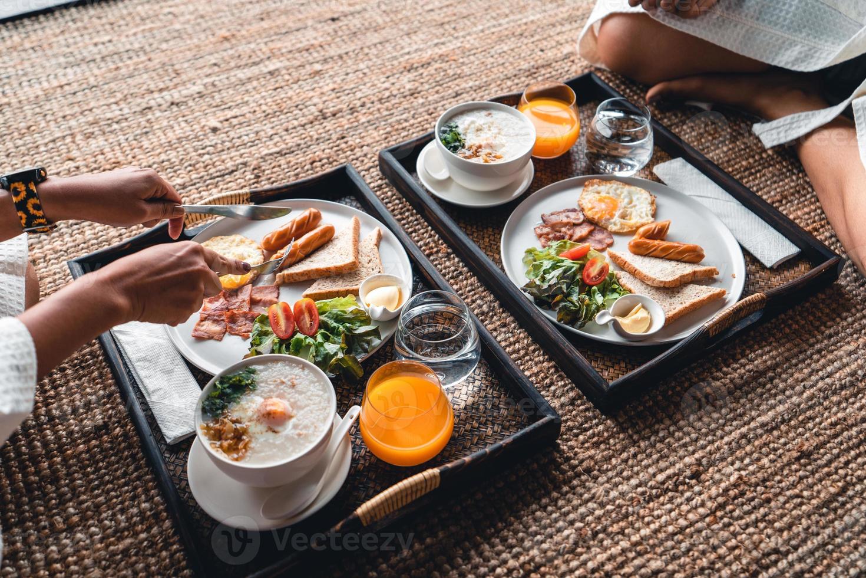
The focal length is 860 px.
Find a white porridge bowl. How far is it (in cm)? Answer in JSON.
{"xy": [290, 457], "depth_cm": 73.6}
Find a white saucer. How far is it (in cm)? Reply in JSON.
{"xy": [250, 498], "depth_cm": 77.5}
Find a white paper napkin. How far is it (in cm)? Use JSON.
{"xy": [729, 212], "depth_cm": 105.7}
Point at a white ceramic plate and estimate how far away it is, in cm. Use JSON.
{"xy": [289, 292], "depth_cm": 96.2}
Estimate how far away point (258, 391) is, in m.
0.773
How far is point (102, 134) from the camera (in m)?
1.251
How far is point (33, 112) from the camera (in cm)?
128.2
